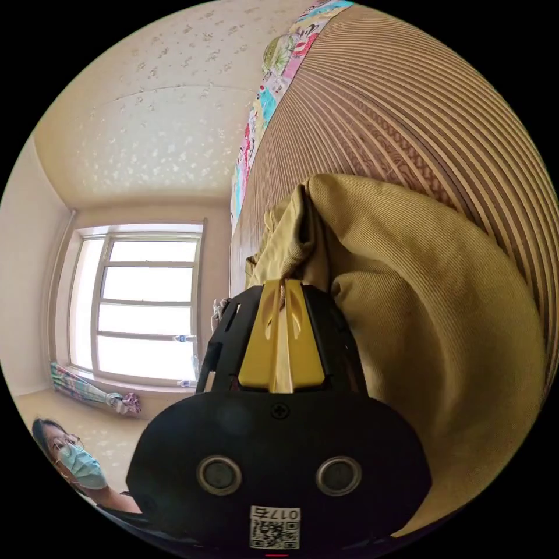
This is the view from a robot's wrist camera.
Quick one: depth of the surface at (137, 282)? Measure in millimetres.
Approximately 1464 millimetres
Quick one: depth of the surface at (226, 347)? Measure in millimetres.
Approximately 72 millimetres
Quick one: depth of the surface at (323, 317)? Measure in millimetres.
Approximately 87 millimetres
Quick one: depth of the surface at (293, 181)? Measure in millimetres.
Approximately 248 millimetres
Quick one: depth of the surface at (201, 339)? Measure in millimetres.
Approximately 1426 millimetres
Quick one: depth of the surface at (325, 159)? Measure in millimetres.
Approximately 165 millimetres
